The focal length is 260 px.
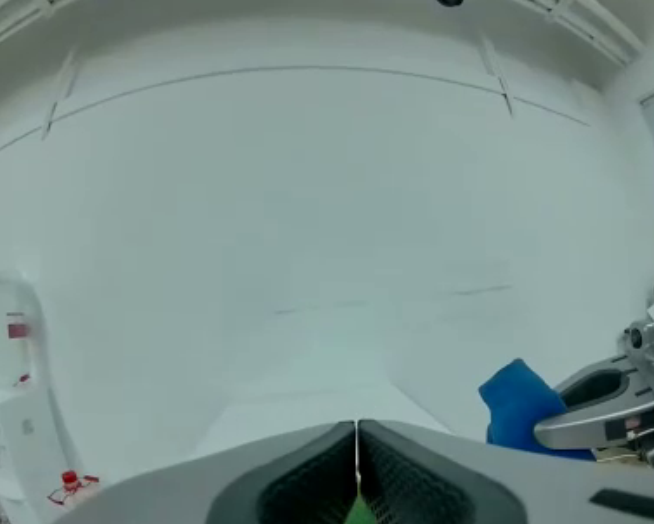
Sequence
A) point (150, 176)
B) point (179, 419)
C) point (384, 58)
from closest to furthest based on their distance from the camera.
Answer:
point (179, 419), point (150, 176), point (384, 58)

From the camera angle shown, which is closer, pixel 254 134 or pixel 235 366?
pixel 235 366

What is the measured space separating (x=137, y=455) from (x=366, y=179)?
1.520 meters

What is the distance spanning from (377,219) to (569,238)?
1.127 m

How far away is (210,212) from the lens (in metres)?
0.998

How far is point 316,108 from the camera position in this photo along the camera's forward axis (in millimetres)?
1104

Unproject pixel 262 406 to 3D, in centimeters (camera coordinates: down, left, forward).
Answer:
(53.4, 25.0, 87.6)

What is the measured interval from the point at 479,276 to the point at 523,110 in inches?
43.94

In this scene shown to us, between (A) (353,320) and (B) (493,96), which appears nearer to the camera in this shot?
(A) (353,320)

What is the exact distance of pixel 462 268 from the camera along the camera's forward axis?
1.030 metres

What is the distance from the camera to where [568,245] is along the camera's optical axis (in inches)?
43.47

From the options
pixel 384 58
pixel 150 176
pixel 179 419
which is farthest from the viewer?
pixel 384 58

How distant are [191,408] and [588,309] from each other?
6.702ft

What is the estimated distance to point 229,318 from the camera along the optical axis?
93.7 cm

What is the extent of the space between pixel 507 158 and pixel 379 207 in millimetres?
785

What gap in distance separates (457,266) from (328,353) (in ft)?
2.113

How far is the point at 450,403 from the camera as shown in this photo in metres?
0.925

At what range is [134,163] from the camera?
3.326ft

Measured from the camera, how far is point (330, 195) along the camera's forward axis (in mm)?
1040

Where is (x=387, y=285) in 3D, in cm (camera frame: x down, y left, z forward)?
(8.9, -23.6, 99.6)

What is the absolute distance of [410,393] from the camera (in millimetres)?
928

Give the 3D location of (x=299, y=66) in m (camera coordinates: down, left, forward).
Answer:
(-0.941, 0.145, 1.141)

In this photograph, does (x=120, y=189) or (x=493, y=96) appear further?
(x=493, y=96)
